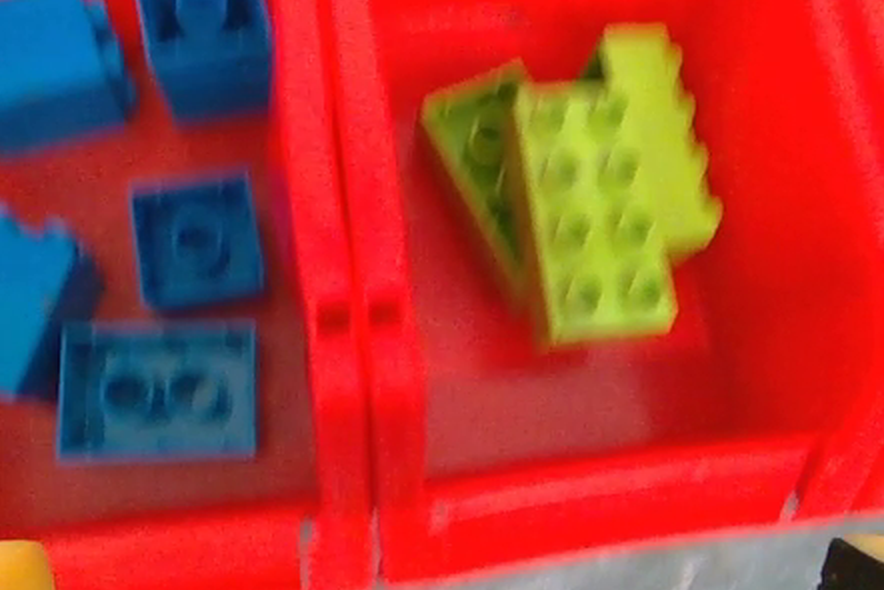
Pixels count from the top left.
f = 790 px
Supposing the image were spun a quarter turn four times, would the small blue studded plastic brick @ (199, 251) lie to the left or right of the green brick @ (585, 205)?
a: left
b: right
a
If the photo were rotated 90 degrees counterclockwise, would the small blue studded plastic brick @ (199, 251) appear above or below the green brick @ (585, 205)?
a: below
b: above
a
